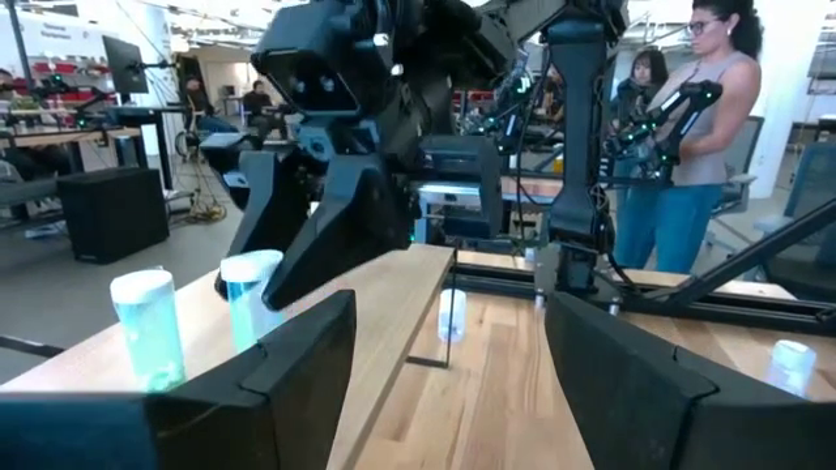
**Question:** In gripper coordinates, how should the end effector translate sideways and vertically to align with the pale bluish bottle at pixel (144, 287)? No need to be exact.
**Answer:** Left by 0.15 meters, down by 0.04 meters

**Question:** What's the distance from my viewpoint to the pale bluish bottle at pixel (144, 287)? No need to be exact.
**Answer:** ~0.21 meters

